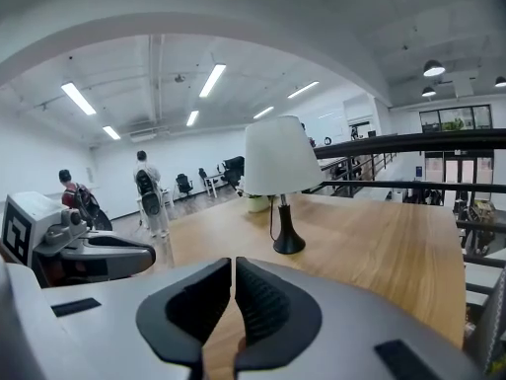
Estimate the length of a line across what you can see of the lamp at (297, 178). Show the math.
True size ≈ 15.9 cm
Opposite edges: (256, 195), (320, 170)
Size in the image = √((320 − 256)² + (195 − 170)²) = 69 px
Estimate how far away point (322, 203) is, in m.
0.697
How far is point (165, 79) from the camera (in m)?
3.213
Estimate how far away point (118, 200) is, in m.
5.215
